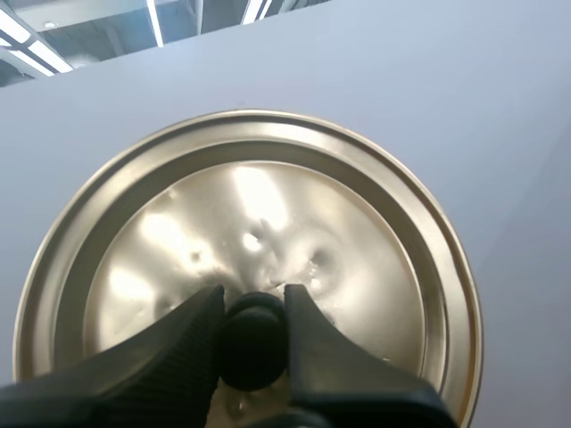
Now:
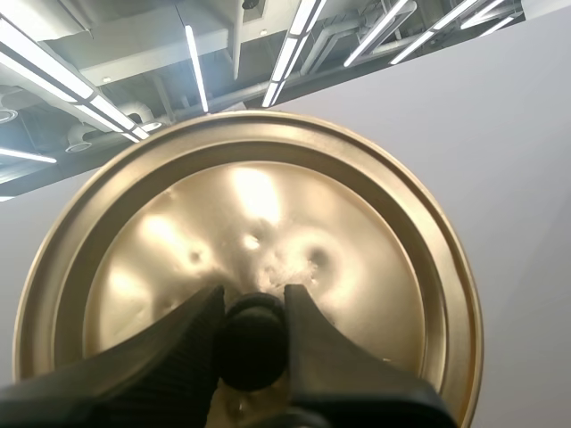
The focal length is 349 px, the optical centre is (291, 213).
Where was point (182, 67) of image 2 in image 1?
[138, 18]
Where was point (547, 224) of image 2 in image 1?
[526, 188]
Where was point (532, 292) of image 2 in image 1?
[506, 260]
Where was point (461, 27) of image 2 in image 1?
out of view
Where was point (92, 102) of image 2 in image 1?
[30, 47]
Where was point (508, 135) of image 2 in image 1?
[496, 86]
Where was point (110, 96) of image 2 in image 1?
[54, 45]
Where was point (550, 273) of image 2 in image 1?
[525, 240]
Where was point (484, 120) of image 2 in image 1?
[472, 67]
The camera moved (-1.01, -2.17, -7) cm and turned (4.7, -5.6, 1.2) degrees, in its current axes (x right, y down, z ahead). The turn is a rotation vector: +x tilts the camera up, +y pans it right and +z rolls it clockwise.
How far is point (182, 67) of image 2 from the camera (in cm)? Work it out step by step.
Match in image 1: (138, 18)
Lens distortion: small
Without the rotation = (138, 18) rotated by (-4.7, 5.6, -1.2) degrees = (179, 63)
Parallax in y = 63 - 67 = -4 px, too small to triangulate
Depth ≈ 332.2 cm
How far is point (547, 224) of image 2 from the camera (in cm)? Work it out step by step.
Match in image 1: (526, 188)
Lens distortion: small
Without the rotation = (526, 188) rotated by (-4.7, 5.6, -1.2) degrees = (578, 210)
Parallax in x = 578 - 547 = 31 px
Pixels from centre = 578 - 291 = 287 px
Depth = (focal length × move right - pixels from centre × move ahead) / parallax = (349 × (-1.01) - 287 × (-7)) / 31 = (-352.49 - (-2009)) / 31 = 1656.51 / 31 = 53.4 cm
